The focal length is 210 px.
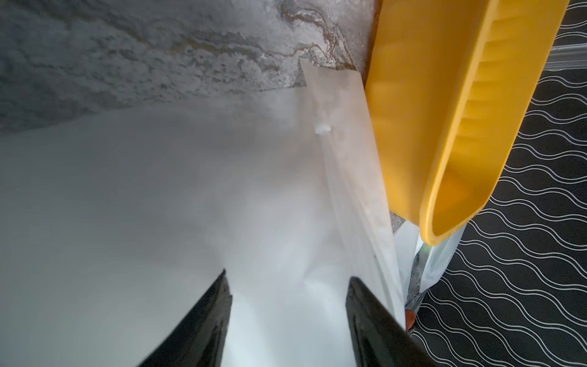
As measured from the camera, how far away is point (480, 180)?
26.1cm

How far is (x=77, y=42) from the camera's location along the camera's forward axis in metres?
0.068

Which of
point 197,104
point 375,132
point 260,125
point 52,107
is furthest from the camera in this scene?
point 375,132

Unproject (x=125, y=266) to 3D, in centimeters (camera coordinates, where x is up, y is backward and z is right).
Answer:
(-4.0, -9.5, -7.5)

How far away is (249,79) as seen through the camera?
10.6 centimetres

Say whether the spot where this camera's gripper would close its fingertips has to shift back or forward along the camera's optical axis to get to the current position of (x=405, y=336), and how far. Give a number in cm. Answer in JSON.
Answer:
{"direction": "back", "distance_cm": 3.3}

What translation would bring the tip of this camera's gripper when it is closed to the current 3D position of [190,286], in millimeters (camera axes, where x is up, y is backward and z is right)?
(-9, -21, -56)

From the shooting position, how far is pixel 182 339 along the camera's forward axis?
0.062 meters

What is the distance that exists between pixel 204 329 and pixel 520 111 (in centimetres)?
36.5

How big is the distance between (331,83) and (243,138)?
7.2cm

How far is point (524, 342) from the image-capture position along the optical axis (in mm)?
438

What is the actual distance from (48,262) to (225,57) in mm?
106

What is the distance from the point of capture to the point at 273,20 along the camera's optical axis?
105mm

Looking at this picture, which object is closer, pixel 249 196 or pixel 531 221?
pixel 249 196

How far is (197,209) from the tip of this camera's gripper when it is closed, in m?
0.060

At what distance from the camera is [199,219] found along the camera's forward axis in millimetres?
110

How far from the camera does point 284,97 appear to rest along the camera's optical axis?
121 millimetres

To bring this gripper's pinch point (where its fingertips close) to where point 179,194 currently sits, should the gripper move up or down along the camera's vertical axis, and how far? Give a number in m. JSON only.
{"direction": "up", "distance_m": 0.041}

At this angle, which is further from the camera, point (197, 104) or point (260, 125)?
point (260, 125)

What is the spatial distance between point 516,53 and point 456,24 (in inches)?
9.43

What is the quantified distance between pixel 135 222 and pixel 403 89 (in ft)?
0.520

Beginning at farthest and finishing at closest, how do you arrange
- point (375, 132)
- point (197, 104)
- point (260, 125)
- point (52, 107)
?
1. point (375, 132)
2. point (260, 125)
3. point (197, 104)
4. point (52, 107)

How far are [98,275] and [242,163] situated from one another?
7.9 cm

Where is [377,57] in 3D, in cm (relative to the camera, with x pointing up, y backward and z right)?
(7.6, -14.4, 6.2)

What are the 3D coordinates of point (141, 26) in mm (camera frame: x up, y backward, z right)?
(51, -76, -55)

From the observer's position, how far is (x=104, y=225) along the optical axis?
0.282ft

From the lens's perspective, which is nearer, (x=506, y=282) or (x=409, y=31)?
(x=409, y=31)
